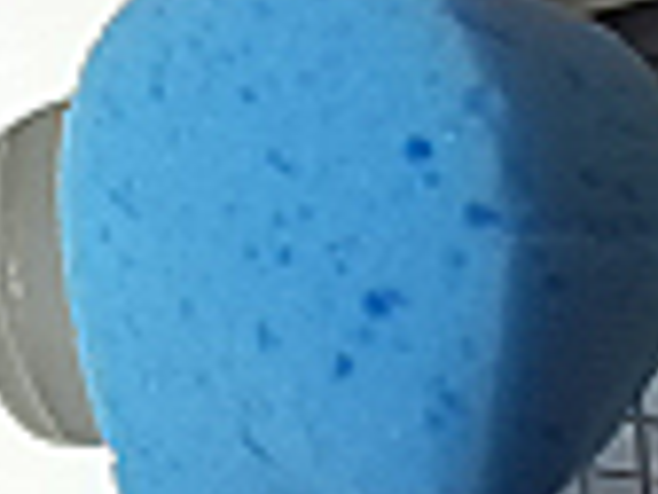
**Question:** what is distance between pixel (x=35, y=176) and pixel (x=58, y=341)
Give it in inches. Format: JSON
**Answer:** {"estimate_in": 5.3}

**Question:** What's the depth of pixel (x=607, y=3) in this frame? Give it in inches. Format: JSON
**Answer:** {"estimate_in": 24.2}

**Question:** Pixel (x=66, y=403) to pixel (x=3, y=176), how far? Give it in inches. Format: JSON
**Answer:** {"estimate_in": 7.2}

